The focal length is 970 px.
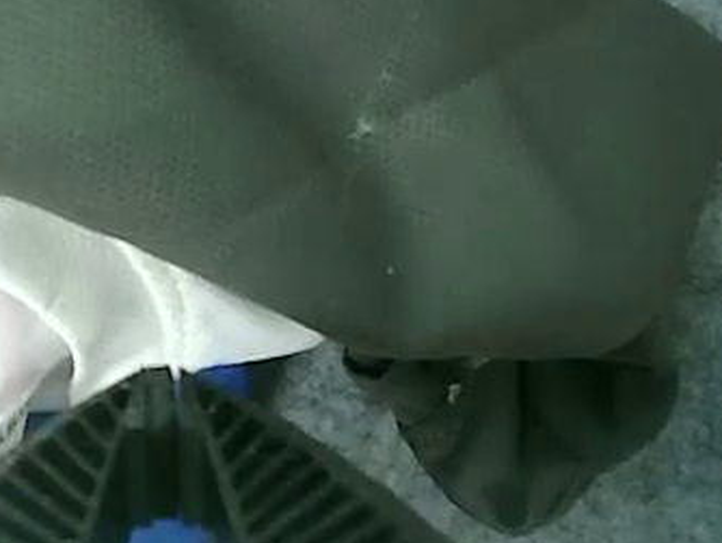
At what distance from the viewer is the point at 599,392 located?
0.195 meters

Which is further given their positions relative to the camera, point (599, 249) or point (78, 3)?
point (599, 249)

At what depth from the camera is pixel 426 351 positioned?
0.168m

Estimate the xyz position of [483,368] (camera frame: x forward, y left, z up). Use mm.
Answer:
(200, -24, -19)

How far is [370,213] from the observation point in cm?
15.5

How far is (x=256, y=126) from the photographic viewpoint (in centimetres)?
14.3

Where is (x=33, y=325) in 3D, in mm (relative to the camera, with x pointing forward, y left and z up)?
(146, 50, -8)

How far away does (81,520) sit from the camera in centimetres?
9.6

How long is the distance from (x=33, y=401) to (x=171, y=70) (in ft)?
0.224

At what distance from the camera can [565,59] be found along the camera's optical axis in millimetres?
171

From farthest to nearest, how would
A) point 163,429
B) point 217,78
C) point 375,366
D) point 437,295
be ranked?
point 375,366
point 437,295
point 217,78
point 163,429

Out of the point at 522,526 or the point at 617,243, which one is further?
the point at 522,526

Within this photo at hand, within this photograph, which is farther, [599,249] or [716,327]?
[716,327]

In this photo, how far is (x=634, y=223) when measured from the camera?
173mm

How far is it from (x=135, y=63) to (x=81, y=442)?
2.12 inches

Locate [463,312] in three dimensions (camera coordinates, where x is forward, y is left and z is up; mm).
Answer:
(165, -17, -7)

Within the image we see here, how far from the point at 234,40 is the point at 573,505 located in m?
0.132

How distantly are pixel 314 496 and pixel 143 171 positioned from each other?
2.16 inches

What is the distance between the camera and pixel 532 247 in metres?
0.165

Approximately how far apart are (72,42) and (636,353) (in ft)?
0.389

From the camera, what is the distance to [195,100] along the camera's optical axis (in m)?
0.137

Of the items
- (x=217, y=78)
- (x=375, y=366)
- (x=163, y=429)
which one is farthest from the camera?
(x=375, y=366)

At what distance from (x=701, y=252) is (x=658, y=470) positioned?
0.048 metres
